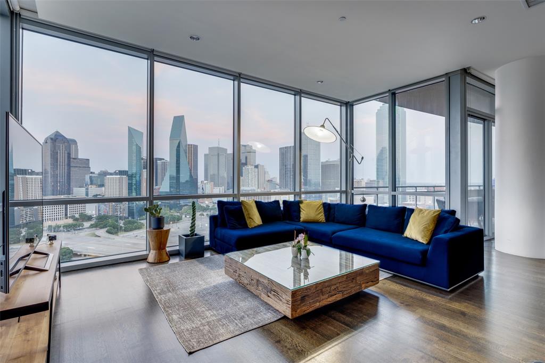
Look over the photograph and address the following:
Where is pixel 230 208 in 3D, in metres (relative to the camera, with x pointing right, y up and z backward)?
(-0.63, -0.41, -4.21)

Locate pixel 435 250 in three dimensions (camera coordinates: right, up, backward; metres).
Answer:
(1.71, -0.72, -2.93)

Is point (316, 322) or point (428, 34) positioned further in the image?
point (428, 34)

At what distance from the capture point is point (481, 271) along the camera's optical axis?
3297 mm

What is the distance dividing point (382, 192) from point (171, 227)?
4.12 meters

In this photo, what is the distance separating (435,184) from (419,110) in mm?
1417

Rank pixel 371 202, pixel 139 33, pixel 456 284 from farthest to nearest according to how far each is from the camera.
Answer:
pixel 371 202
pixel 139 33
pixel 456 284

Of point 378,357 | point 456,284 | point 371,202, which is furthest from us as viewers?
point 371,202

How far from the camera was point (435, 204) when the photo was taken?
4965 millimetres

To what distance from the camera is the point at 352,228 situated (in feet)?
14.1

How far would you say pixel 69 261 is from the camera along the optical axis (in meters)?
3.52

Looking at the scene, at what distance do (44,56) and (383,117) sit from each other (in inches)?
221

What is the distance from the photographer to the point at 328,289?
2363mm

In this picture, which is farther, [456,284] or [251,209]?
[251,209]

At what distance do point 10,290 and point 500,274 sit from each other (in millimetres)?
4686

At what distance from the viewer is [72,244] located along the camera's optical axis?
3.55 meters

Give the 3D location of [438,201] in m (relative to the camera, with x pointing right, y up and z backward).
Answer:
(2.94, -0.35, -4.94)

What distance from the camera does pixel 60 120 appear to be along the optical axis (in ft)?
11.4

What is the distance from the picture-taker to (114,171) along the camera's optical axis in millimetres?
3828

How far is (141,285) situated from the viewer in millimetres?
3002

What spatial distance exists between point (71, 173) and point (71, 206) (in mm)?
418

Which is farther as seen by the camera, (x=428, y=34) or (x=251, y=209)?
(x=251, y=209)

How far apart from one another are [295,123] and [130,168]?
3216 mm
